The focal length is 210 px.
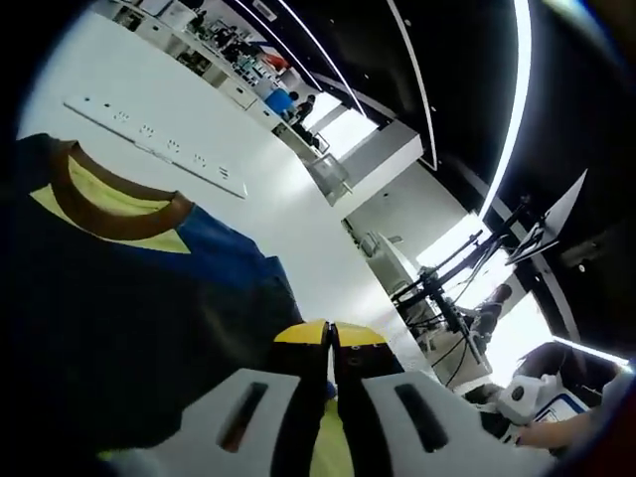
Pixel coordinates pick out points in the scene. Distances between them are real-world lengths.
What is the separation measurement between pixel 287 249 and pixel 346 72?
5.361 meters

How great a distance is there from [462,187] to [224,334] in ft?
16.635

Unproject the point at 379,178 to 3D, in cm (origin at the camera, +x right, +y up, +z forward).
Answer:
(106.6, 114.9, 418.7)

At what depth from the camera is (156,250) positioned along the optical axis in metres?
0.105

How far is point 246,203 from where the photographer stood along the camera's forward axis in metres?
0.263

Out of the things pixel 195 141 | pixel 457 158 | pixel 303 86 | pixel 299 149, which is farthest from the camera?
pixel 303 86

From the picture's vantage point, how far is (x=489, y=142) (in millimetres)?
2181

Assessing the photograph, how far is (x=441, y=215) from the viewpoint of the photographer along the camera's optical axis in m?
4.291

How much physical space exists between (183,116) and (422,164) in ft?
17.825

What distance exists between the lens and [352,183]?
406.6 cm

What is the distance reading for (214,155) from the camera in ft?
0.865

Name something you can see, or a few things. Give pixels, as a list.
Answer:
- navy T-shirt (119,298)

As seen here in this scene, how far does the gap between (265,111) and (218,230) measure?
212.1cm

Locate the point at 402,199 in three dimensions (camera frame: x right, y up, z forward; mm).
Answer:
(1797, 820, 4765)

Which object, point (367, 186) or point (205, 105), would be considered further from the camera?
point (367, 186)

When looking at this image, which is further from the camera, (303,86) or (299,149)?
(303,86)

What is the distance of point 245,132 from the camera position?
48.1 centimetres

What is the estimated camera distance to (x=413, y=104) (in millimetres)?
3091
